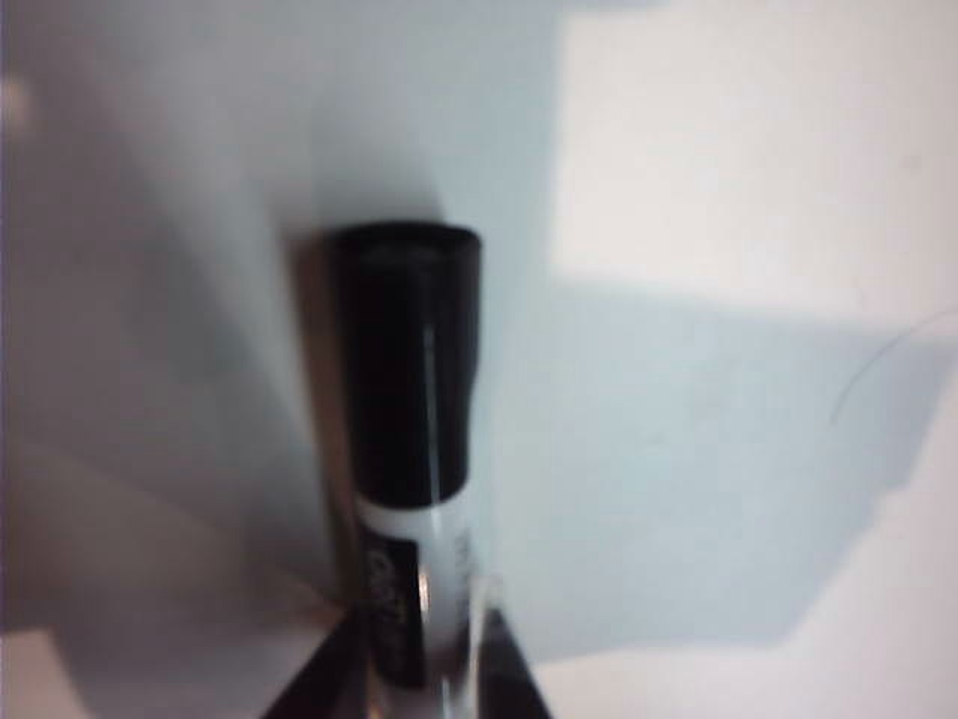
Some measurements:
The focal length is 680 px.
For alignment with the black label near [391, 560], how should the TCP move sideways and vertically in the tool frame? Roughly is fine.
Left: 3 mm and up: 15 mm.
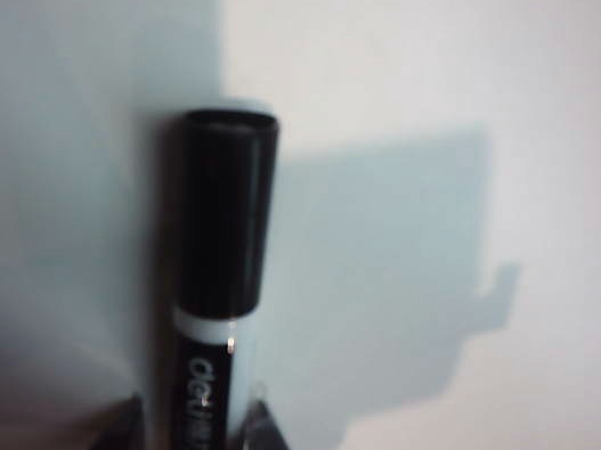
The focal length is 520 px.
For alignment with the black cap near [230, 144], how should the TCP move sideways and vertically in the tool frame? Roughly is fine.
Right: 7 mm and up: 53 mm.
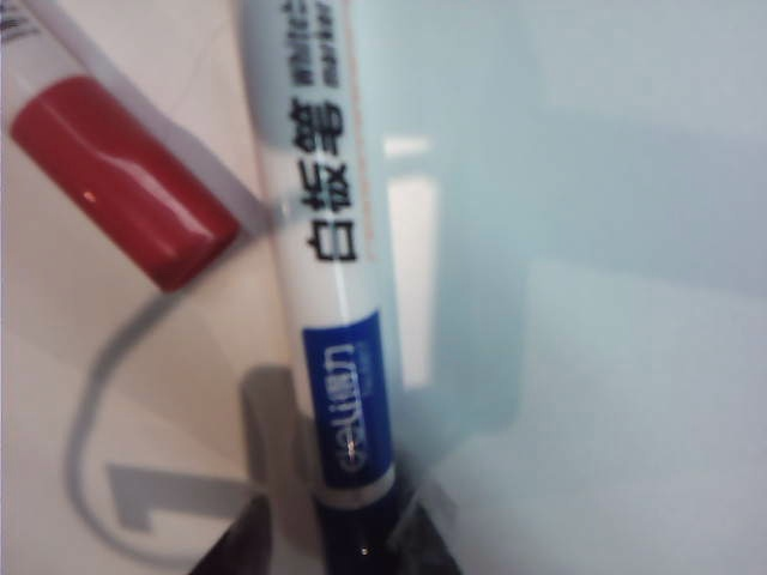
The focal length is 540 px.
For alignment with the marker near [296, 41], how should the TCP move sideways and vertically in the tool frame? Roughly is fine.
Left: 4 mm and up: 72 mm.
